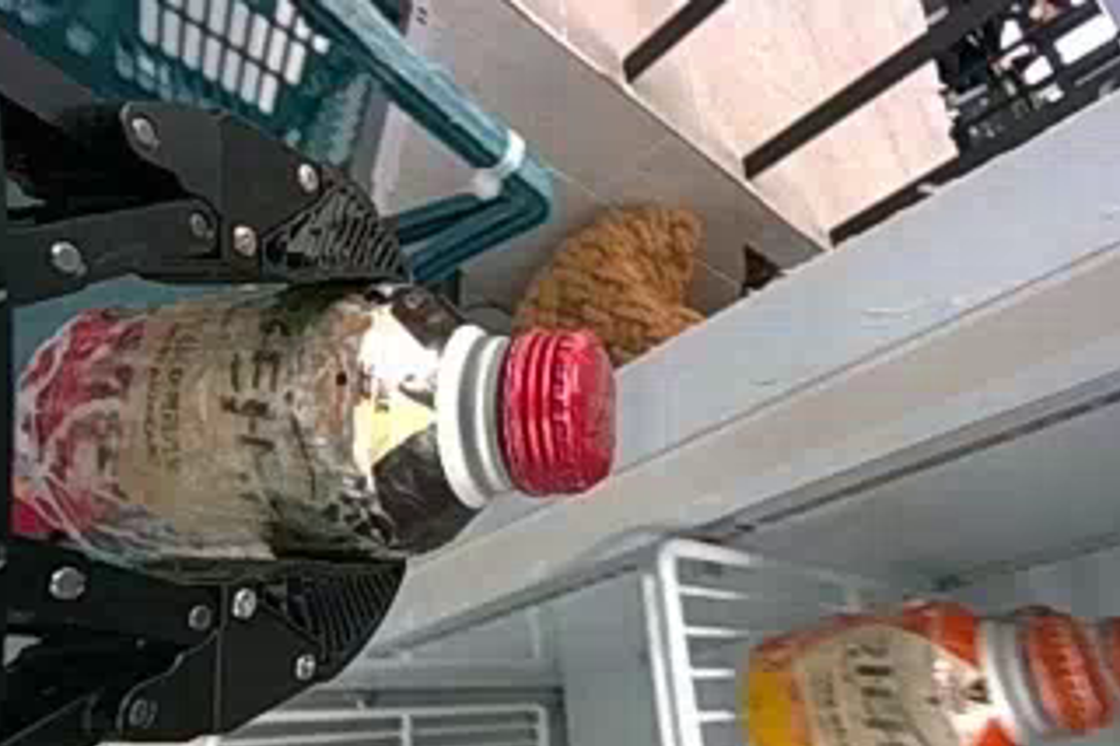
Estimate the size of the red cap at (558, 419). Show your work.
Actual size ≈ 2.8 cm
Edge pixels: (558, 334), (558, 492)
Size in the image = 492 − 334 = 158 px
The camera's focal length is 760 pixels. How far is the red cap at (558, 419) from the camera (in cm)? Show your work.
Distance from the camera = focal length × actual size / size in the image = 760 × 2.8 / 158 = 13.5 cm
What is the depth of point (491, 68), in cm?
99.7
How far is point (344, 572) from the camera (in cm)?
14.2
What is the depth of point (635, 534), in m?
0.334
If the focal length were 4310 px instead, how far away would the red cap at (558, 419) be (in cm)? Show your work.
Distance from the camera = focal length × actual size / size in the image = 4310 × 2.8 / 158 = 76.4 cm
